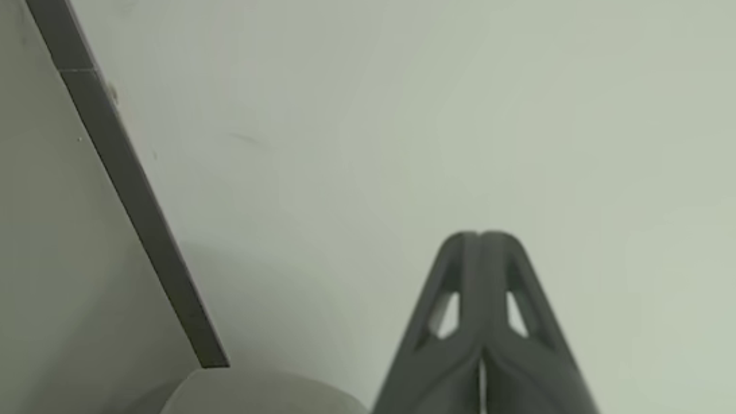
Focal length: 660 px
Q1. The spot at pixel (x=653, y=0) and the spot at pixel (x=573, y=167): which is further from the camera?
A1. The spot at pixel (x=573, y=167).

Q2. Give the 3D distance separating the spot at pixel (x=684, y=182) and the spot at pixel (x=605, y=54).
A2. About 115 millimeters.

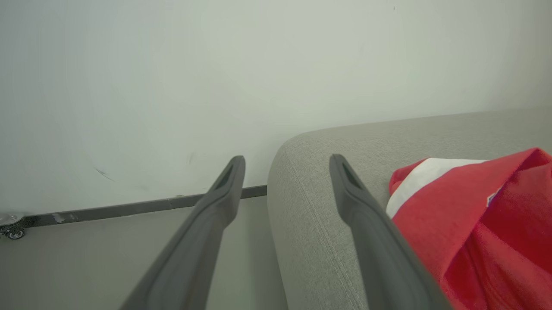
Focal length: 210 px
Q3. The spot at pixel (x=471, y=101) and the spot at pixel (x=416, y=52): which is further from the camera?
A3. The spot at pixel (x=471, y=101).

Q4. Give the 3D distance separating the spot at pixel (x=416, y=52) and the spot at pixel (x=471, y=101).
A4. About 340 millimeters.

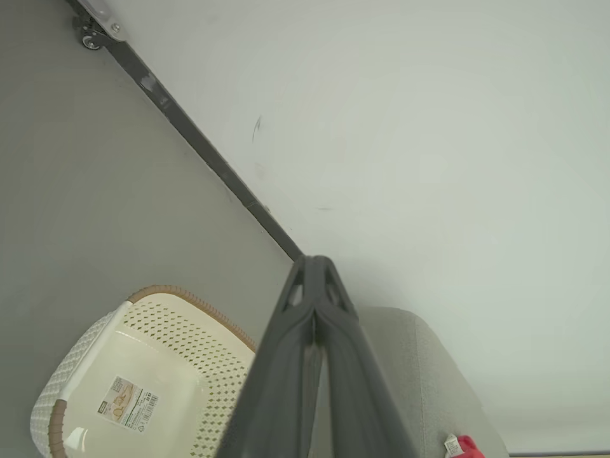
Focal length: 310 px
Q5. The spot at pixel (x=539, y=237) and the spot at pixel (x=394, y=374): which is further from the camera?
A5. The spot at pixel (x=539, y=237).

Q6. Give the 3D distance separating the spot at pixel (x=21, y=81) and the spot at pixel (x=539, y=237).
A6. About 1153 millimeters.

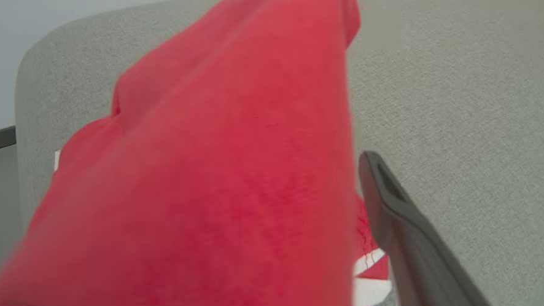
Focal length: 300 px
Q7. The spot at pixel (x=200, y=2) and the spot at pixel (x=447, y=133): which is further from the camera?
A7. The spot at pixel (x=200, y=2).

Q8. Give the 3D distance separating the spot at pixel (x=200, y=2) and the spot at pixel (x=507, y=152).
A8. About 401 millimeters.

